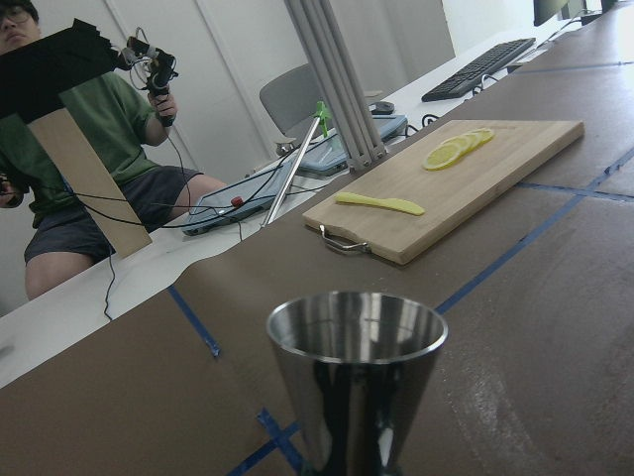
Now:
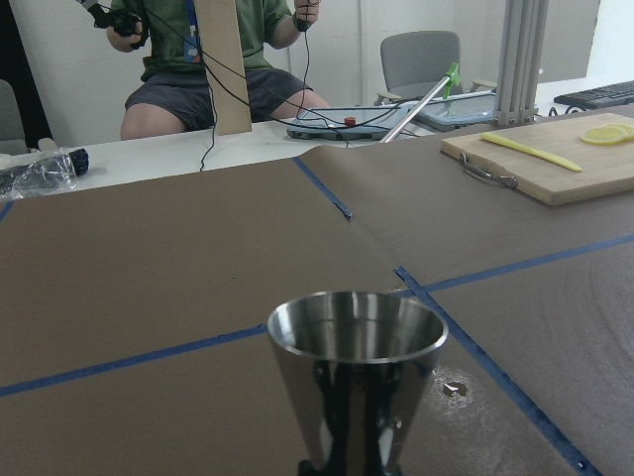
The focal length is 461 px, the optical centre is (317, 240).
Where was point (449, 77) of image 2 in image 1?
[319, 117]
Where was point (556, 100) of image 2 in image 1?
[423, 99]
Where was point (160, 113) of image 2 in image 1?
[60, 257]
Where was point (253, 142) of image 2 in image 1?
[154, 255]
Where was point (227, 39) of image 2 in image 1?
[90, 169]
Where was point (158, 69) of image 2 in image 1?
[46, 212]
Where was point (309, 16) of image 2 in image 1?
[169, 110]
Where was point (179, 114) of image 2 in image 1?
[80, 249]
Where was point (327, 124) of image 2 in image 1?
[217, 212]
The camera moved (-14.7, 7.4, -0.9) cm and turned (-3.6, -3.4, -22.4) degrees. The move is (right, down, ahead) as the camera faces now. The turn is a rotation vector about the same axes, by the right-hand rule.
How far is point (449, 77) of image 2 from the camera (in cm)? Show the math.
Same point in image 1: (319, 117)
Lens distortion: small
With the camera's turn undone = (319, 117) rotated by (3.6, 3.4, 22.4) degrees = (400, 101)
Disparity in x = 400 - 449 = -49 px
Pixels from centre = 400 - 317 = 83 px
Depth = (focal length * move right - pixels from centre * move ahead) / disparity = (461 * (-14.7) - 83 * (-0.9)) / (-49) = (-6776.7 - (-74.7)) / (-49) = -6702 / (-49) = 136.8 cm
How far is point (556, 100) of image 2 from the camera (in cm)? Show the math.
Same point in image 1: (423, 99)
Lens distortion: small
With the camera's turn undone = (423, 99) rotated by (3.6, 3.4, 22.4) degrees = (507, 123)
Disparity in x = 507 - 556 = -49 px
Pixels from centre = 507 - 317 = 190 px
Depth = (focal length * move right - pixels from centre * move ahead) / disparity = (461 * (-14.7) - 190 * (-0.9)) / (-49) = (-6776.7 - (-171)) / (-49) = -6605.7 / (-49) = 134.8 cm
